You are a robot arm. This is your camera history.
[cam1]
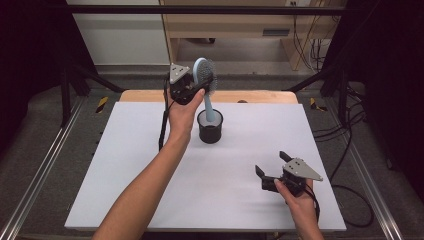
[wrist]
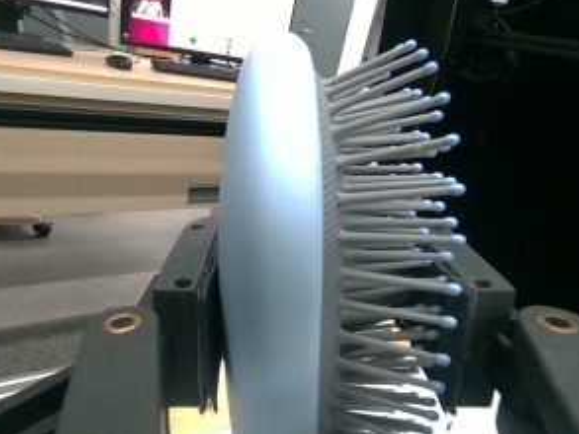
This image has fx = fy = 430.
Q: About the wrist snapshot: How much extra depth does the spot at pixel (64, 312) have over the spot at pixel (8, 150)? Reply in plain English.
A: The spot at pixel (64, 312) is farther by 23.2 cm.
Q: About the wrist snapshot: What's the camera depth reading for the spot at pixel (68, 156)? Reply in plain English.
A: It's 118.0 cm away.
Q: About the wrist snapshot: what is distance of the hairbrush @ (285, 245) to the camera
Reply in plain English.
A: It's 7.1 cm away.
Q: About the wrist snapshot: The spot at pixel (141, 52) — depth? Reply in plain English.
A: Roughly 147.1 cm.
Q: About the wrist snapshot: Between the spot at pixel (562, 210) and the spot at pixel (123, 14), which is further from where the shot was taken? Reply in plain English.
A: The spot at pixel (123, 14), I'd say.
